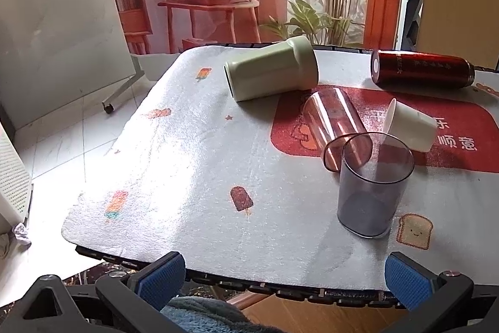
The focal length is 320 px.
How long would the pale green mug at x=272, y=74 be if I held it up to a ruler in cm? -> 13.6 cm
Find the depth of the pale green mug at x=272, y=74. I need it in cm. -> 45.8 cm
